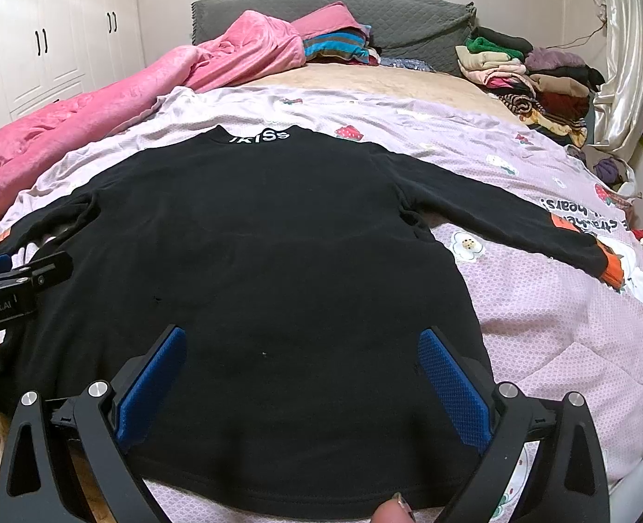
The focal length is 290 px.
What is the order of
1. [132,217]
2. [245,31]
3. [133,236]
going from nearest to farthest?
[133,236], [132,217], [245,31]

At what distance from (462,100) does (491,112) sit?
142 mm

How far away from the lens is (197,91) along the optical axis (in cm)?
79.0

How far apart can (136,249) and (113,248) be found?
0.028 metres

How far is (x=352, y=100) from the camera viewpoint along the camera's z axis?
0.628 metres

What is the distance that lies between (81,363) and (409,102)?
76.7 centimetres

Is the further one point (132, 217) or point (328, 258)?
point (132, 217)

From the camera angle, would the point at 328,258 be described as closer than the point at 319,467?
No

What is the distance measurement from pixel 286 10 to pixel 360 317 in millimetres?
2239

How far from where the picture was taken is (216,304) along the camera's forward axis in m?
0.189

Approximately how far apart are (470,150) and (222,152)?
426mm

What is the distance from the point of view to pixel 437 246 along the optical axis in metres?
0.232

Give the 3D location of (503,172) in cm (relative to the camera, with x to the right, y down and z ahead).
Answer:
(29.8, -13.9, 37.7)

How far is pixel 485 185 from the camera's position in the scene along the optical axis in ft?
1.100

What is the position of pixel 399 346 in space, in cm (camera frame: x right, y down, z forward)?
(5.0, 5.4, 17.1)

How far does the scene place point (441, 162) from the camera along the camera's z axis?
0.385m

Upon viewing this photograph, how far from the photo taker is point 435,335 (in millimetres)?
108

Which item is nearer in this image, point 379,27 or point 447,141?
point 447,141

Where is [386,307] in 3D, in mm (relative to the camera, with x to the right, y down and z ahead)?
(45, 32, 191)

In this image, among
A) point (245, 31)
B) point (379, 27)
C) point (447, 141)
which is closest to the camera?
point (447, 141)

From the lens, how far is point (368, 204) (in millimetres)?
283

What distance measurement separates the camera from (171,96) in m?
0.640

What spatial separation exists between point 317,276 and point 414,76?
1431mm
